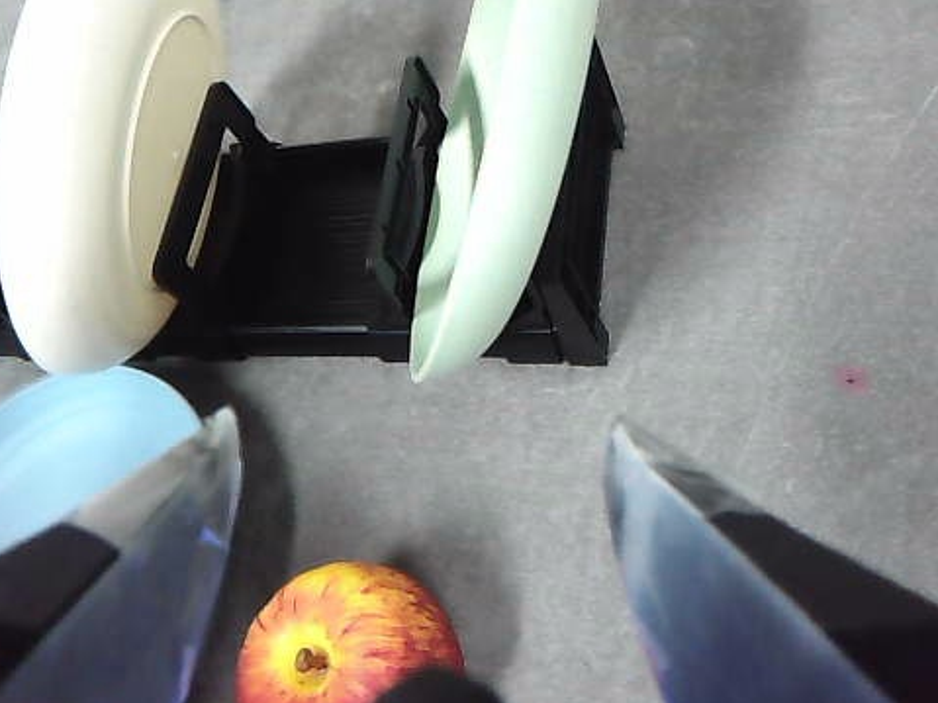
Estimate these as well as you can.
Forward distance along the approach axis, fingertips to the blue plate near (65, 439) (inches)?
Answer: 10
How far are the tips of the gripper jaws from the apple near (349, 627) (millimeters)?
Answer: 171
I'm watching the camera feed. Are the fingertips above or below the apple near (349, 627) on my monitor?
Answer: above
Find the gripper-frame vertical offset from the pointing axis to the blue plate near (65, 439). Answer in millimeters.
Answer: down 163
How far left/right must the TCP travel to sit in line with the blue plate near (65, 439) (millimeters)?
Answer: left 175
